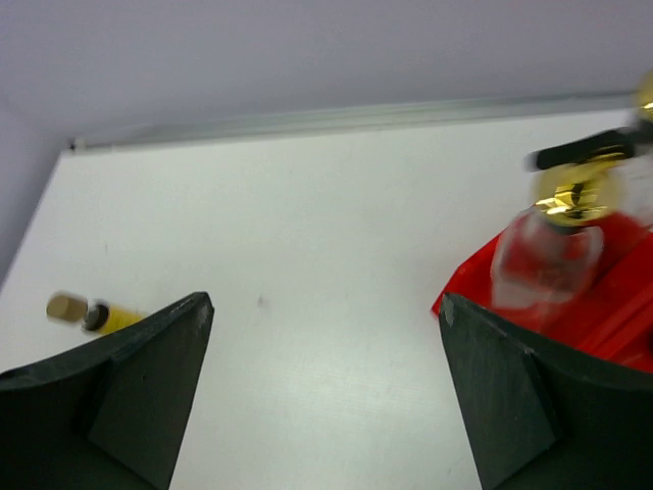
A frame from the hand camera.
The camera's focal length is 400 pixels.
The camera's distance to the spot at (x=250, y=186) comes out to 57.8 cm.
Relative to the camera, the spot at (x=512, y=121) sits at a depth of 49.5 cm.
Of the spot at (x=506, y=143) and the spot at (x=39, y=384), nearest the camera position is the spot at (x=39, y=384).
The real-world distance between the spot at (x=328, y=401) and the spot at (x=55, y=403) is approximately 39.2 cm.
Between the spot at (x=506, y=143) and the spot at (x=39, y=384), the distance is 52.0 cm.
Taking depth into account, the spot at (x=515, y=443) and the spot at (x=512, y=121) are 49.1 cm apart.
From where the picture was taken, the spot at (x=55, y=403) is about 6.6 cm away.
The distance from the camera to the spot at (x=515, y=443) is 8.7 cm.
